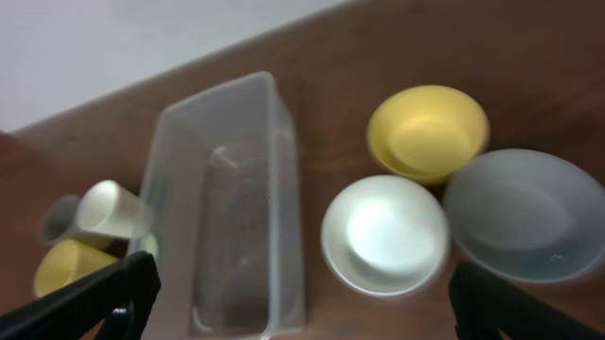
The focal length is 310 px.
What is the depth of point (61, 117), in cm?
82.2
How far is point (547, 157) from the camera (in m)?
0.271
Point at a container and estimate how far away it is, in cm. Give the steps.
Pixel: (524, 201)
Edges: (524, 149), (524, 280)
Apparent span = 280 − 149 = 131 px
Real span ≈ 11.8 cm
Distance = focal length × real span ÷ apparent span = 310 × 11.8 ÷ 131 = 27.9 cm
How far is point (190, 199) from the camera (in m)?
0.445
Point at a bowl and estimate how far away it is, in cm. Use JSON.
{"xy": [385, 236], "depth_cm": 33.7}
